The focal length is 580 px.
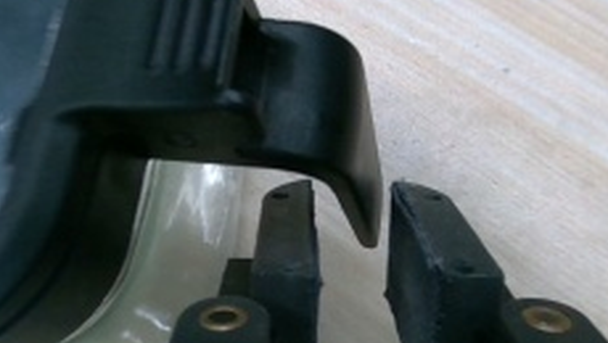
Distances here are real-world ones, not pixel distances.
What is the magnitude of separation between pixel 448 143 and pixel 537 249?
0.034m

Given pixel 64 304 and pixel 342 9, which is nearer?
pixel 64 304

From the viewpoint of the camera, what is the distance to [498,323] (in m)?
0.071

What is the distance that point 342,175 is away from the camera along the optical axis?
3.28 inches

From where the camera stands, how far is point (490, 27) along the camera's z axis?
0.158 m

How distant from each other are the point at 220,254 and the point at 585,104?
10.0 centimetres

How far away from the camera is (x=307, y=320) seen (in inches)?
2.92

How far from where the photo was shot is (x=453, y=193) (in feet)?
0.466

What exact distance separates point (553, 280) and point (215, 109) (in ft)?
0.336

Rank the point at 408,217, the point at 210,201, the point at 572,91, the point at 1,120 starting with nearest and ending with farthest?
1. the point at 1,120
2. the point at 408,217
3. the point at 210,201
4. the point at 572,91

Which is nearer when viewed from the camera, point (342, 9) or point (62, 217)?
point (62, 217)

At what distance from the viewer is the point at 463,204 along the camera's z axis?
0.141m

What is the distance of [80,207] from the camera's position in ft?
0.216

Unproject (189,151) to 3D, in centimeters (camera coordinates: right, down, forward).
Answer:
(-1.5, -0.3, 7.6)

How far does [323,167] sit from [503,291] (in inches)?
1.13

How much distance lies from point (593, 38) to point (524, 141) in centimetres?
3.7

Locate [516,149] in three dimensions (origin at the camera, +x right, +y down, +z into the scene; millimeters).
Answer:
(54, -6, 145)

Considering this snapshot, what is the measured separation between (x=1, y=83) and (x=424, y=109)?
109mm

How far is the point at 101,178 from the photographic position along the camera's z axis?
0.070m

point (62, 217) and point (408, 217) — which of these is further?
point (408, 217)

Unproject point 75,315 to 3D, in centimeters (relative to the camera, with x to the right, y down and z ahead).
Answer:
(-3.0, 1.9, 7.4)

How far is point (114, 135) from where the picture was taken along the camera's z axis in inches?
2.76

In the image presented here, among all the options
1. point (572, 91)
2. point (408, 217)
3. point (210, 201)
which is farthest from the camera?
point (572, 91)
